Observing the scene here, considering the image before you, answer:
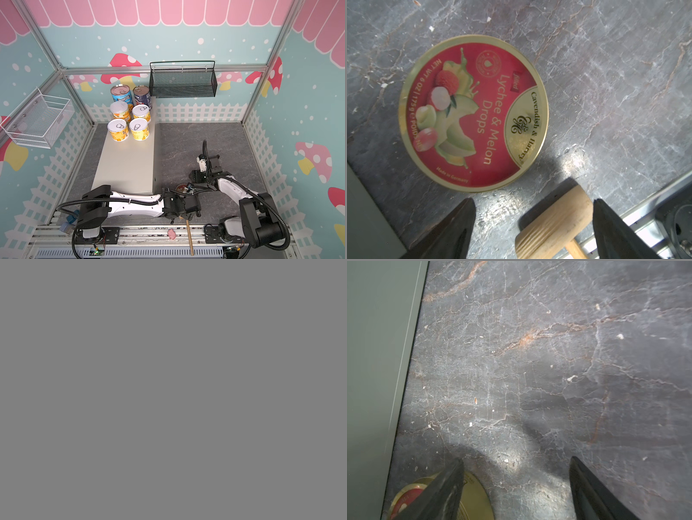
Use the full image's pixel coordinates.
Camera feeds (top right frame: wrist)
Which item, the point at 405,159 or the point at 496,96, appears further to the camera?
the point at 405,159

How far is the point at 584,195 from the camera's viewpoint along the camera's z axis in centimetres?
11.7

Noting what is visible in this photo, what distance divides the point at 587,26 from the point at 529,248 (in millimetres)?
191

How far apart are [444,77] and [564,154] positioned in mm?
115

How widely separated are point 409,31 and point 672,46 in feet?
0.833

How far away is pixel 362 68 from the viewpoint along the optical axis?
0.465 feet

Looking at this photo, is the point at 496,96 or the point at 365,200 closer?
the point at 496,96

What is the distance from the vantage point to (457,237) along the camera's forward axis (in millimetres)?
83

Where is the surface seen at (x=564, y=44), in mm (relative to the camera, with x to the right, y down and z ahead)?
(44, -77, 134)

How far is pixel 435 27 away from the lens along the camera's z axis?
0.138 m

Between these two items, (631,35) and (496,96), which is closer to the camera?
(496,96)

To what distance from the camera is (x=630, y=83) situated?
133mm

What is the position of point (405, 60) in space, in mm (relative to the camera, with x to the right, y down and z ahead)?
(-103, -60, 140)

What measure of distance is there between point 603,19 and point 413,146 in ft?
0.622

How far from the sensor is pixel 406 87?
0.330 ft

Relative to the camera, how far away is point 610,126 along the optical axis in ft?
0.442

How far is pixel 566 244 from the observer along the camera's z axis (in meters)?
0.116
